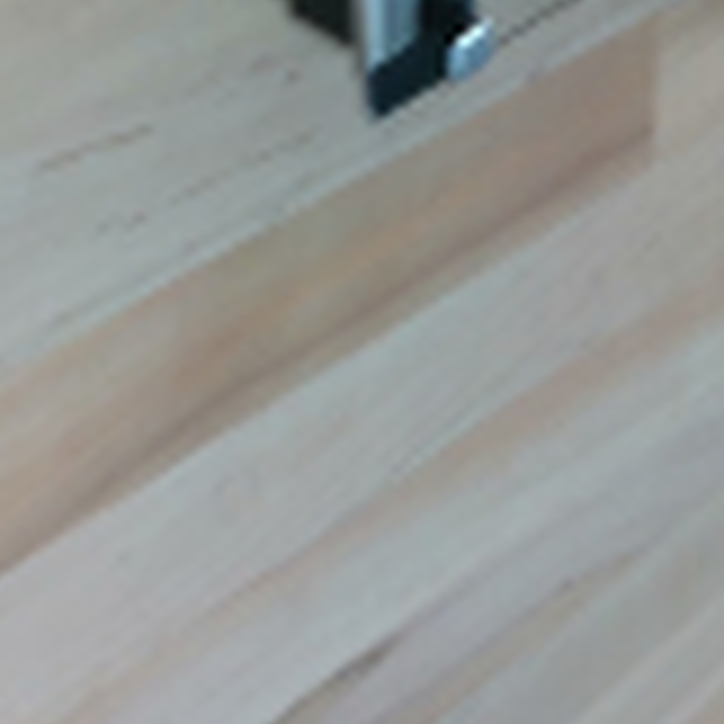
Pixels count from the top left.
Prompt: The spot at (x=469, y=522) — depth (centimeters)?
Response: Approx. 33.3 centimeters

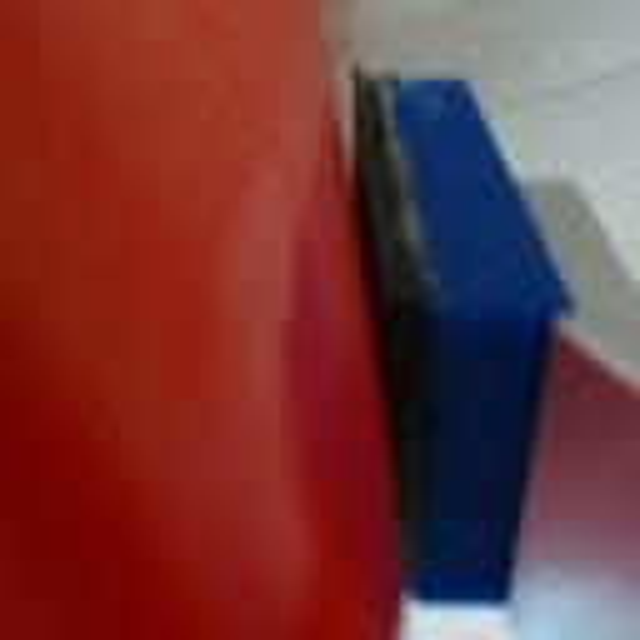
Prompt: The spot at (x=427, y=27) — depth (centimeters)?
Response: Approx. 9.2 centimeters

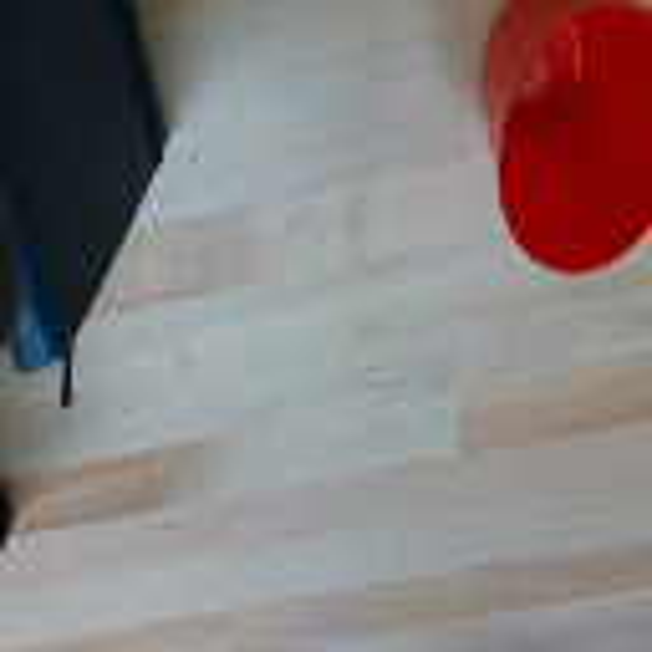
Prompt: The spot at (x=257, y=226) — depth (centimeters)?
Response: Approx. 34.8 centimeters

